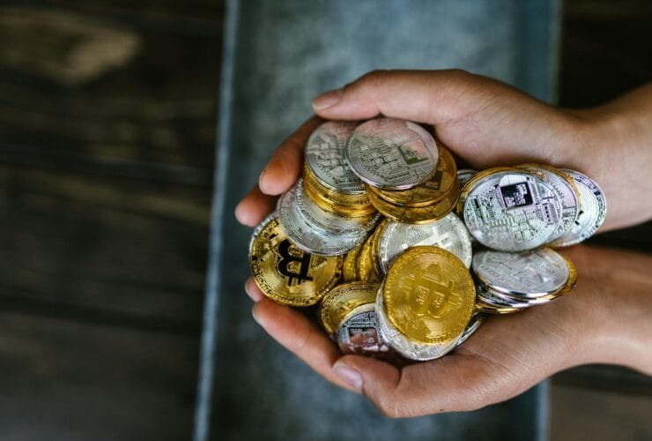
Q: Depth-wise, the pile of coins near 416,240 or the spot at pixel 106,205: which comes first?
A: pile of coins near 416,240
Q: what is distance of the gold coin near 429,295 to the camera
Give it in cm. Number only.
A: 34.2
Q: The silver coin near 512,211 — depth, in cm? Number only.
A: 35.7
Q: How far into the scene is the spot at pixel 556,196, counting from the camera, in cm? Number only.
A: 35.5
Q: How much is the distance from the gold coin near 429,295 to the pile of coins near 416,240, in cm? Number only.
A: 2.8
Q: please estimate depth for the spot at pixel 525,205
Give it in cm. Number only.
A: 35.6
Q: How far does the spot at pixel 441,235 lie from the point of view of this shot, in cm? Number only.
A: 36.1
